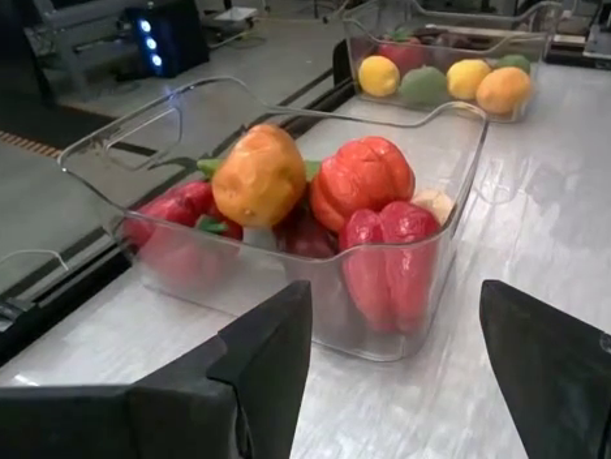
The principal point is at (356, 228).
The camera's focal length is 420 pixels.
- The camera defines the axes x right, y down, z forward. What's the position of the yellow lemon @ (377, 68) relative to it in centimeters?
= (2.6, -21.2, 56.0)
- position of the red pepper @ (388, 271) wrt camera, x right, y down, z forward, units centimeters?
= (1.8, 2.5, 24.0)
